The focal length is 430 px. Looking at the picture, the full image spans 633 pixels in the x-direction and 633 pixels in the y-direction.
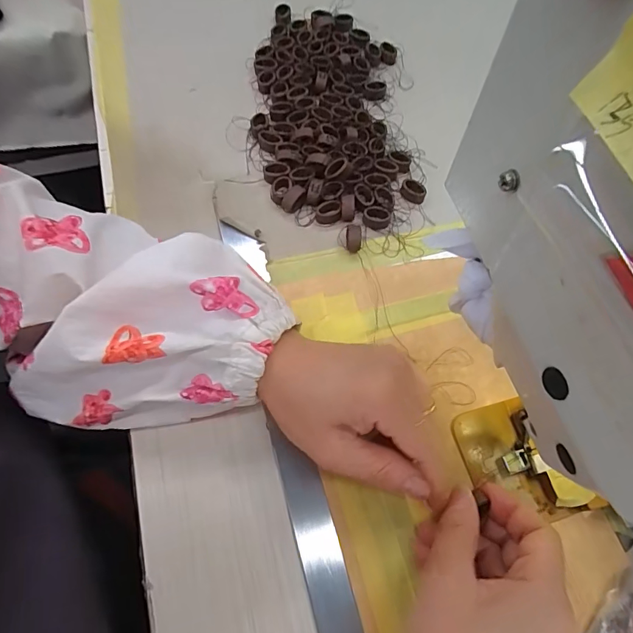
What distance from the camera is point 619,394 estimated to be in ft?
0.346

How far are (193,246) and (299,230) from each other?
0.373 feet

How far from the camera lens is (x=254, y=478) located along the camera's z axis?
0.248m

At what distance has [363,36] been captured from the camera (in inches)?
16.87

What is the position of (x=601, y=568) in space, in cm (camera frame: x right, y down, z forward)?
(16.0, 14.1, 22.2)

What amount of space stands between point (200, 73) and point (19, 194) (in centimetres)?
50.3

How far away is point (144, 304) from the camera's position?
0.217 m

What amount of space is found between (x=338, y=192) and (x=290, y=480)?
0.209 metres

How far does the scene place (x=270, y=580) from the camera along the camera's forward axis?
22.6 cm

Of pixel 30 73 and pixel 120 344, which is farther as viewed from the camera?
pixel 30 73

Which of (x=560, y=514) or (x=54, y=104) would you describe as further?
(x=54, y=104)

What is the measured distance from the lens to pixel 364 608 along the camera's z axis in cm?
21.3

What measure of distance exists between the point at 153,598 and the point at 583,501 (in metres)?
0.237

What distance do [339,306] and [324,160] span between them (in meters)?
0.122

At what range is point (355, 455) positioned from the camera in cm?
20.8

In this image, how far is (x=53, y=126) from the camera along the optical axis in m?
0.636

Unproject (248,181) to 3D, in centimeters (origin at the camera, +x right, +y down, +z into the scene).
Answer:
(-5.2, -10.5, 34.1)

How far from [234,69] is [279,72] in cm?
31.2

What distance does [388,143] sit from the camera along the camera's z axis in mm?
364

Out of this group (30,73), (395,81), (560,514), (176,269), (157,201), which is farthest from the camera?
(30,73)

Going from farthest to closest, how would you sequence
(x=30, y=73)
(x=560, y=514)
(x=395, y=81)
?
(x=30, y=73)
(x=395, y=81)
(x=560, y=514)

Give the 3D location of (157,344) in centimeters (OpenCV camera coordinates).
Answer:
(-7.7, 1.4, 21.6)

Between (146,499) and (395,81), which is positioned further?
(395,81)
